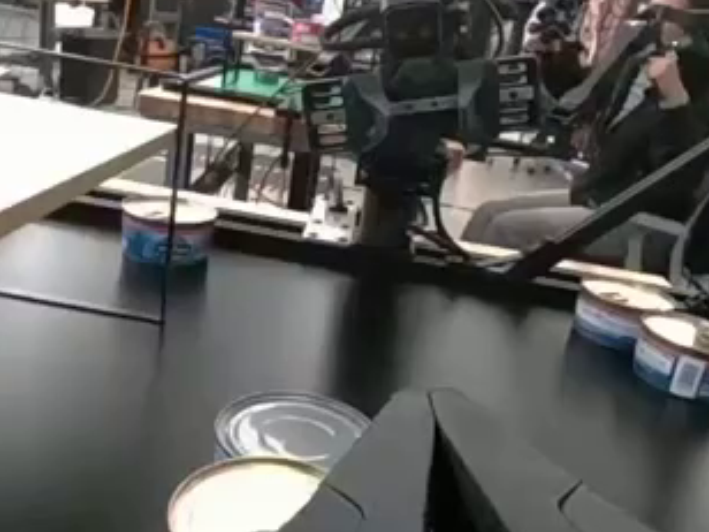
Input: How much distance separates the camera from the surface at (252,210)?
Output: 86.9cm.
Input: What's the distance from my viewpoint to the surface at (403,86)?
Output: 57.2cm.
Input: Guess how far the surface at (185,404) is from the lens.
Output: 46.2cm.
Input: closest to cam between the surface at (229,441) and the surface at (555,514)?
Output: The surface at (555,514).
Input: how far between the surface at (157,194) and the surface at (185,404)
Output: 44.8cm.
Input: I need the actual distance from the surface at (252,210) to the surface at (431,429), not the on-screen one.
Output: 79.5cm.
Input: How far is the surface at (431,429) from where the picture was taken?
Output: 8.9cm.
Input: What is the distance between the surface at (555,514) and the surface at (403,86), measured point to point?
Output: 53.0cm.
